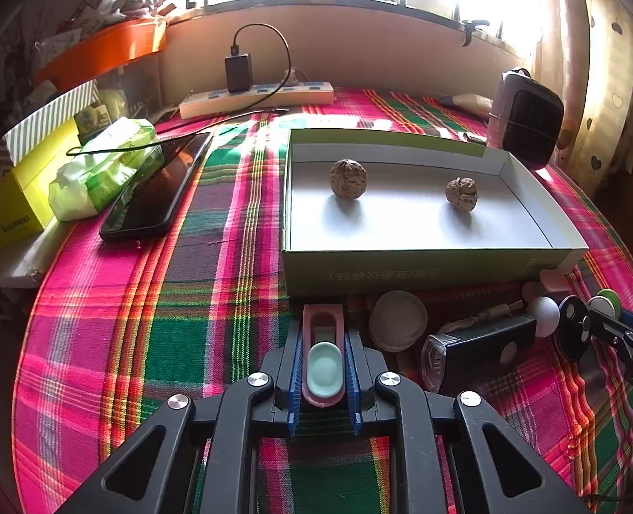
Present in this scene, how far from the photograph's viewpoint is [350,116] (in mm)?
332

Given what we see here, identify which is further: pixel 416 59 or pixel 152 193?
pixel 416 59

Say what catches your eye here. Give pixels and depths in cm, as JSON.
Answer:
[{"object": "pink case", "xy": [322, 355], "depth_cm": 10.0}, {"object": "power strip", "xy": [254, 98], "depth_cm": 34.8}, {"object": "shallow tray", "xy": [424, 265], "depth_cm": 12.4}, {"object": "plaid cloth", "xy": [151, 334], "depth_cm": 12.3}]

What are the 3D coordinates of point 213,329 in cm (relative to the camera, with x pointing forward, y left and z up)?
(12.8, 5.5, -3.8)

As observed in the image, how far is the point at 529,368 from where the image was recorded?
108 mm

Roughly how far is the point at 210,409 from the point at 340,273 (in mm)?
84

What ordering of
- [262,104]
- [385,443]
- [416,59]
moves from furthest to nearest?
[416,59] → [262,104] → [385,443]

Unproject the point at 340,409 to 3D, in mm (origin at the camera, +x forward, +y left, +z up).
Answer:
(104, -11, -69)

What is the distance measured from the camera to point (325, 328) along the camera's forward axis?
0.110 meters

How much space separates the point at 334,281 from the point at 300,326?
0.031 meters

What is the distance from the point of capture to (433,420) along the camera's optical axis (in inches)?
2.34

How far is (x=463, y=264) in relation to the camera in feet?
0.413

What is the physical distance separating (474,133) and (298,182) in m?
0.345

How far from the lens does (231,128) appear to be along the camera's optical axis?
29.9 cm

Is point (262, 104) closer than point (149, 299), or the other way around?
point (149, 299)

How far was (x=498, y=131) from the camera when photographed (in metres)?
0.256

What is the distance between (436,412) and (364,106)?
1.422 feet

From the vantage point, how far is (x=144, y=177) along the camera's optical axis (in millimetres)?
211
